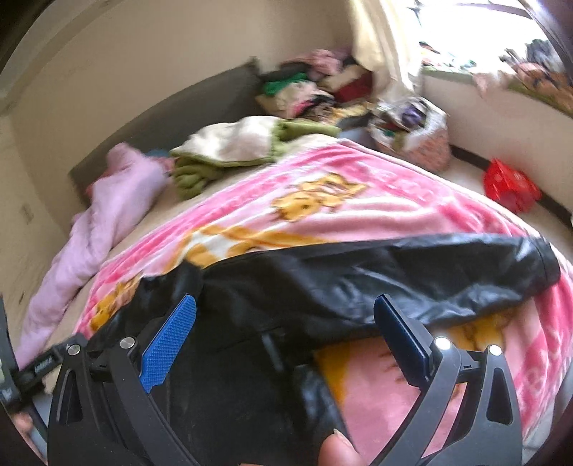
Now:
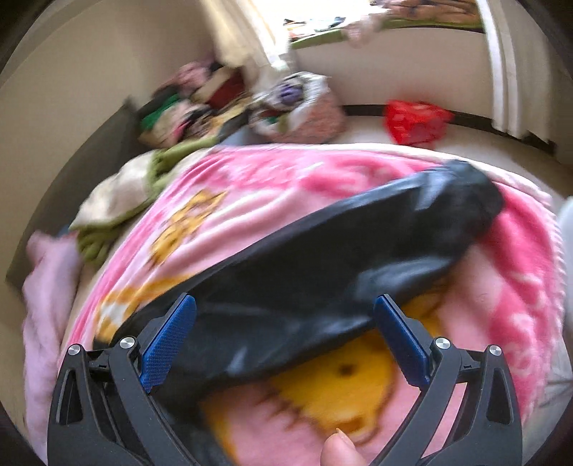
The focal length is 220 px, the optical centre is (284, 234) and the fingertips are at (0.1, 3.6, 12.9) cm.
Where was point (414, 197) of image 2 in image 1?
[512, 251]
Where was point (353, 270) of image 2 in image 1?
[469, 281]
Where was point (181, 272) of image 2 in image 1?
[316, 235]
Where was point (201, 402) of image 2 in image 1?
[317, 350]
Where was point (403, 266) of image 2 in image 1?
[496, 290]
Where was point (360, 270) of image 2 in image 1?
[473, 282]
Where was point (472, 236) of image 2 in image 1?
[536, 290]
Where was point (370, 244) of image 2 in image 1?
[483, 268]
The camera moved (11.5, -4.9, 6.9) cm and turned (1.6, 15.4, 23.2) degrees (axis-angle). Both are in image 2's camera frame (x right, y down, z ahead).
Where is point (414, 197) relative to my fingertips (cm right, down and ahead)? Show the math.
Match in image 1: (512, 251)
Lens distortion: too large to triangulate
Depth ≈ 16.9 cm
Right of the camera ≈ 11.4 cm
Down from the camera ≈ -3.3 cm
Offset = (right, down, depth) − fingertips = (11.4, -3.3, 16.9) − (0.1, 3.6, 12.9) = (11.3, -6.9, 4.0) cm
Between the fingers? no
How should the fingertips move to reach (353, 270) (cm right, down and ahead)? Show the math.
Match in image 1: (469, 281)
Lens distortion: too large to triangulate
Depth ≈ 17.3 cm
Right of the camera ≈ 5.6 cm
Down from the camera ≈ 2.9 cm
Offset = (right, down, depth) − fingertips = (5.6, 2.9, 17.3) − (0.1, 3.6, 12.9) = (5.5, -0.7, 4.4) cm
Between the fingers? no
